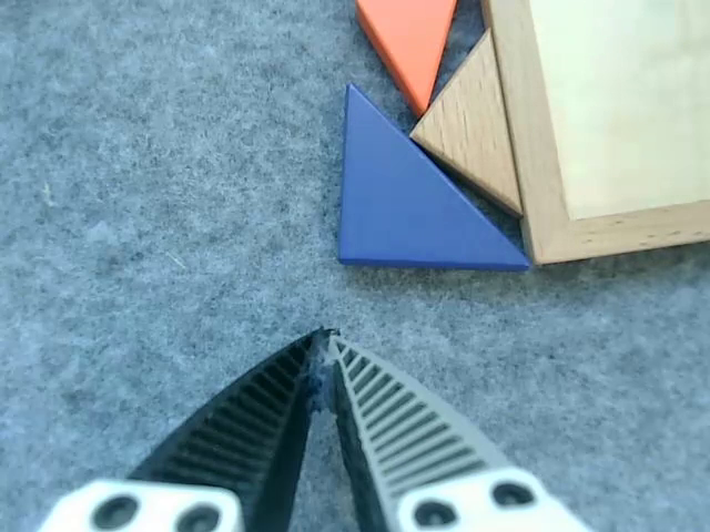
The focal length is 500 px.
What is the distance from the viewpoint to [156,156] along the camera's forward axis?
137 mm

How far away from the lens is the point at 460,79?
0.121 m

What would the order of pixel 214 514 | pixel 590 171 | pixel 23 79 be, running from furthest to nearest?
1. pixel 23 79
2. pixel 590 171
3. pixel 214 514

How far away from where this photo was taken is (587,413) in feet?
0.407

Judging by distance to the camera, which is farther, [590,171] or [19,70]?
[19,70]

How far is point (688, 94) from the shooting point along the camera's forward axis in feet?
0.397

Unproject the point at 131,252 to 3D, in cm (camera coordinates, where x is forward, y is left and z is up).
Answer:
(13.6, 6.1, 0.3)

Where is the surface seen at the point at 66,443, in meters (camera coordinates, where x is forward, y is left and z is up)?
(0.137, 0.079, -0.049)

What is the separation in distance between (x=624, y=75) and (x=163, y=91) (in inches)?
4.66

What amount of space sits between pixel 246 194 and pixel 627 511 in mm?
124

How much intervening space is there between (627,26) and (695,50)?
1.7 cm

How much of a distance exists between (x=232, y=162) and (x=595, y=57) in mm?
95

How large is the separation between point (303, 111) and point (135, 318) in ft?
0.235

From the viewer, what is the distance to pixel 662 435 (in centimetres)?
12.2

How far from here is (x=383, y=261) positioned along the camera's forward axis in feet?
0.396

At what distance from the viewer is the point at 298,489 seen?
0.128m

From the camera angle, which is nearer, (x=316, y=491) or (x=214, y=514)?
(x=214, y=514)

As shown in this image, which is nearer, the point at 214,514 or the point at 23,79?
the point at 214,514

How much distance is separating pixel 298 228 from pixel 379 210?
2.4 centimetres

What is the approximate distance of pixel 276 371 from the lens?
10.9cm

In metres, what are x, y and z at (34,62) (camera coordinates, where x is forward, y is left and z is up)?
(0.141, 0.090, 0.057)

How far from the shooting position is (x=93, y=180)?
138 mm

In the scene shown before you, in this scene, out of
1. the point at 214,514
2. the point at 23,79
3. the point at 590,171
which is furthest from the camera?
the point at 23,79
